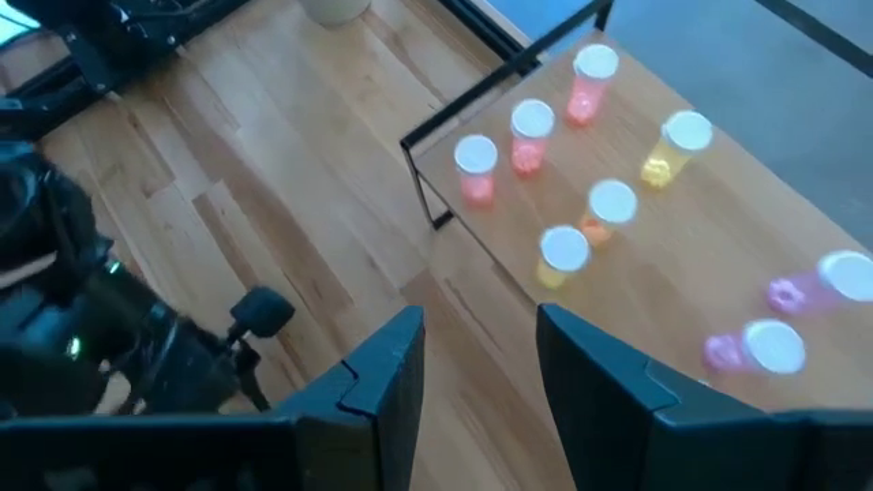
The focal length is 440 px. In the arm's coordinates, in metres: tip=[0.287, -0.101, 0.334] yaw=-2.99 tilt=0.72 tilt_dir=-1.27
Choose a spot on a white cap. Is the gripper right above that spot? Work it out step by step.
White cap: pixel (843, 266)
Where the gripper would land: (502, 385)
Error right in the image ≈ 0.188 m
Error up in the image ≈ 0.051 m
Image right, in the arm's axes = (cos(yaw), sin(yaw)) = (cos(-2.99), sin(-2.99)) = (-0.989, -0.151)
Image up, in the arm's axes = (-sin(yaw), cos(yaw)) = (0.151, -0.989)
Move = error right × image right + error up × image up = 0.188 × (-0.989, -0.151) + 0.051 × (0.151, -0.989) = (-0.178, -0.079) m
Target = tip + move = (0.287, -0.101) + (-0.178, -0.079) = (0.109, -0.180) m
Distance to move = √((-0.178)² + (-0.079)²) = 0.195 m
Lined up (within 0.02 m)? 0.195 ≥ 0.02, so no
